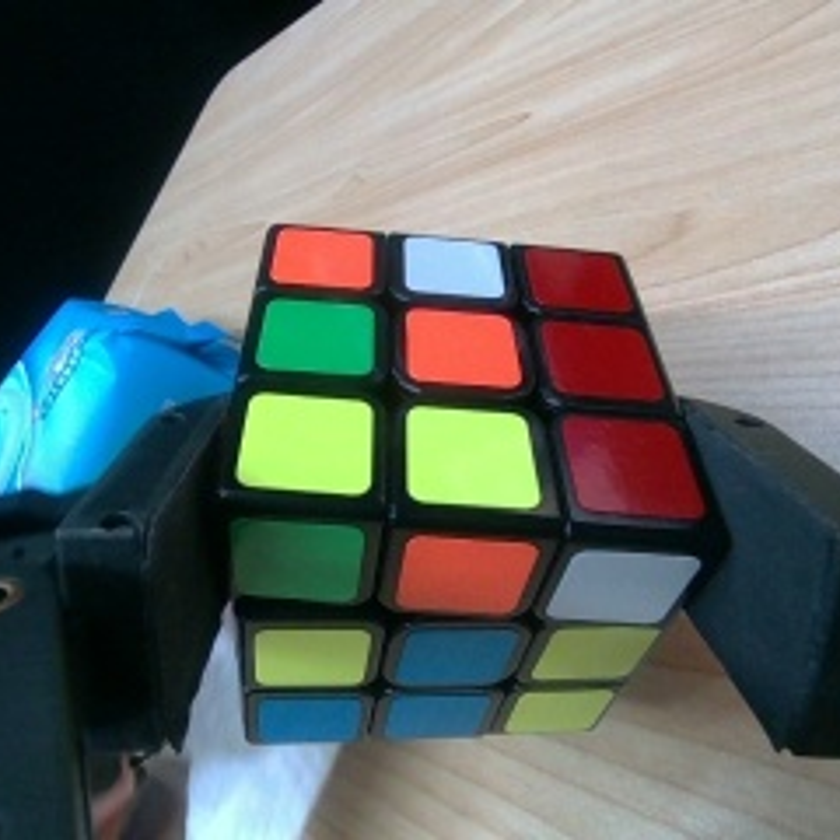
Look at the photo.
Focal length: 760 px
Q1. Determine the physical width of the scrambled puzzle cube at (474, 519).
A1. approx. 5.2 cm

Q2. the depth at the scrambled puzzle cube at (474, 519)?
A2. approx. 7.6 cm

